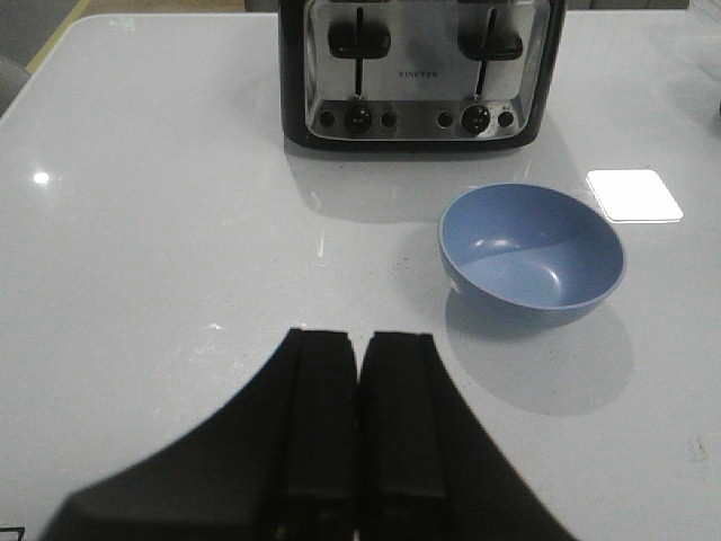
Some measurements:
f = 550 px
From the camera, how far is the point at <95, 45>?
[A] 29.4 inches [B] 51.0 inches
A
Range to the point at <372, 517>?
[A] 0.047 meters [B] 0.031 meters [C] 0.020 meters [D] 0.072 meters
D
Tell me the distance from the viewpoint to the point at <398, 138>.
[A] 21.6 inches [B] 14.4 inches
A
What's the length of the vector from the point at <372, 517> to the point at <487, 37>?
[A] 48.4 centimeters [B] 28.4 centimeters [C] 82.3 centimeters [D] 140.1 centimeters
A
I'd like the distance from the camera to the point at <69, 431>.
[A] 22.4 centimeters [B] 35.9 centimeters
B
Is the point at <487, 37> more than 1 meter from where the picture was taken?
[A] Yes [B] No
B
